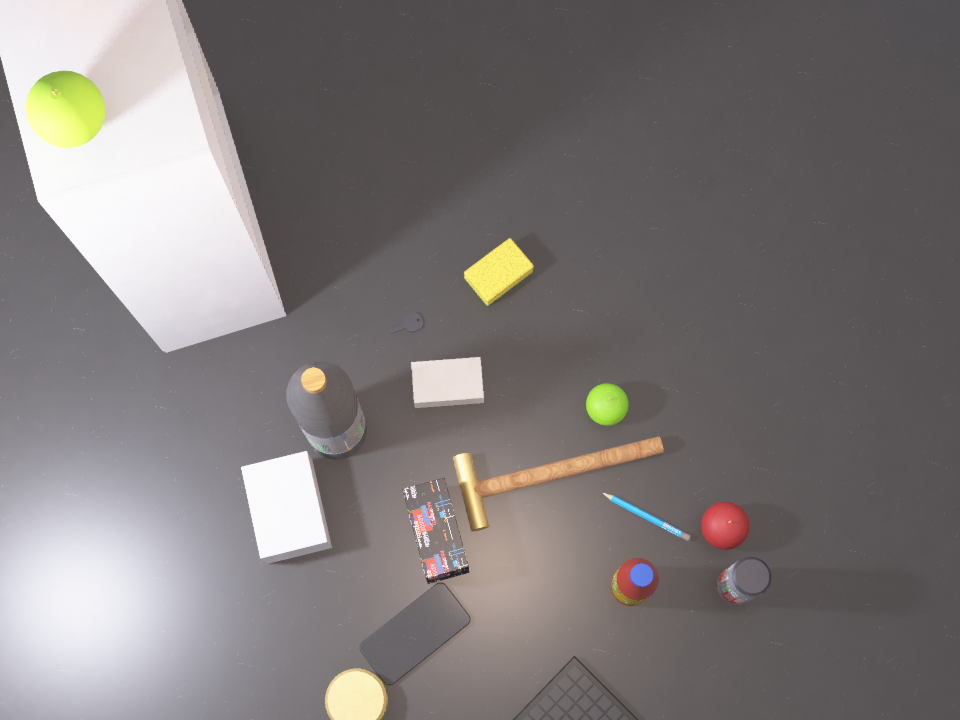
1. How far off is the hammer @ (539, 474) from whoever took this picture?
Around 2.04 meters
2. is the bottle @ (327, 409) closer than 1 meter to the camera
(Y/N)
N
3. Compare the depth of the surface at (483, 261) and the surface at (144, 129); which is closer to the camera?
The surface at (144, 129)
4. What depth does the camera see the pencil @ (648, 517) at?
Around 2.04 meters
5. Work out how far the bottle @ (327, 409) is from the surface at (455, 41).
Around 0.72 meters
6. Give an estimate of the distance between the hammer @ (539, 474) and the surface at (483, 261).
Around 0.33 meters
